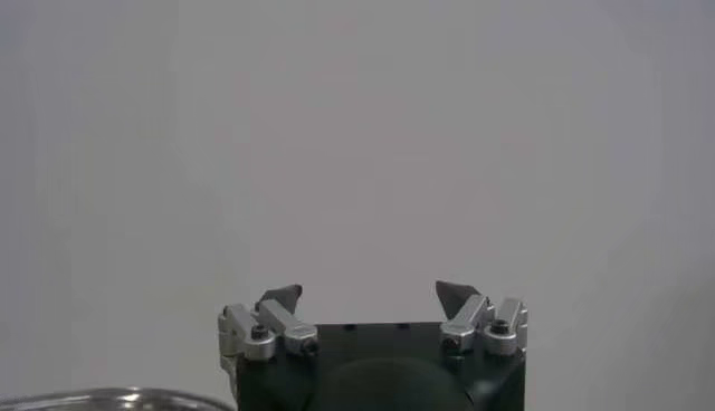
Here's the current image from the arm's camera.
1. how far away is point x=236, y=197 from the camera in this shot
In camera coordinates, point x=236, y=197 has a depth of 43.5 cm.
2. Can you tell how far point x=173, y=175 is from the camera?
The image puts point x=173, y=175 at a depth of 42.5 cm.
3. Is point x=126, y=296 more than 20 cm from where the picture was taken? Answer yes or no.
Yes
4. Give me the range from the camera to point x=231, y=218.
The distance between the lens and point x=231, y=218 is 43.4 cm.
